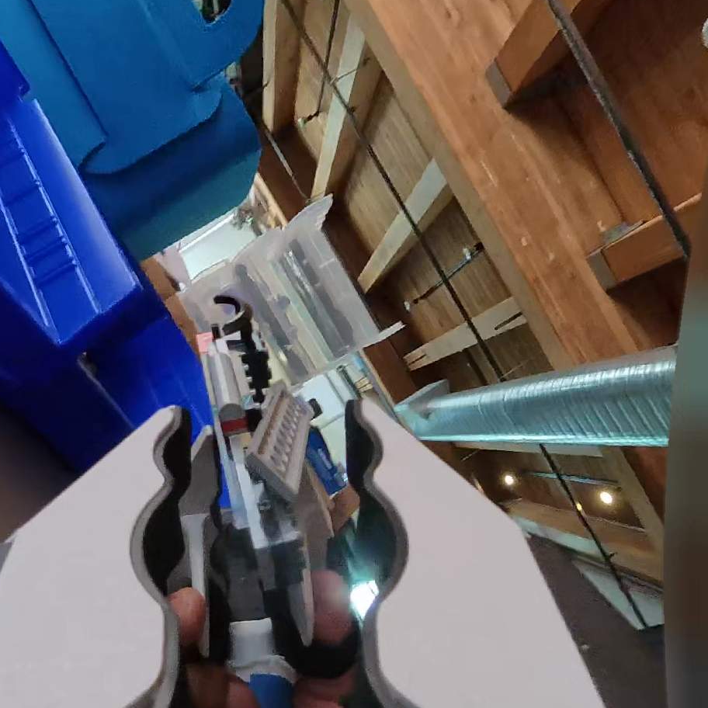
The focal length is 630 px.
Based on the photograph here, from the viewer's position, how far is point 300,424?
8.02 inches

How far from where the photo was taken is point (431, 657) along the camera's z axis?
7.1cm

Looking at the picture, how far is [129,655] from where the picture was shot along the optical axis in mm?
67

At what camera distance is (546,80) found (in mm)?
4168

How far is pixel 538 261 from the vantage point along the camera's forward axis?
409.9 centimetres

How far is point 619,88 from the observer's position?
3.768m

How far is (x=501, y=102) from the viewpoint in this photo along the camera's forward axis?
163.77 inches

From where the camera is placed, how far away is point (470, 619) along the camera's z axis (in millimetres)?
78

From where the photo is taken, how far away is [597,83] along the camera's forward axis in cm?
302.1
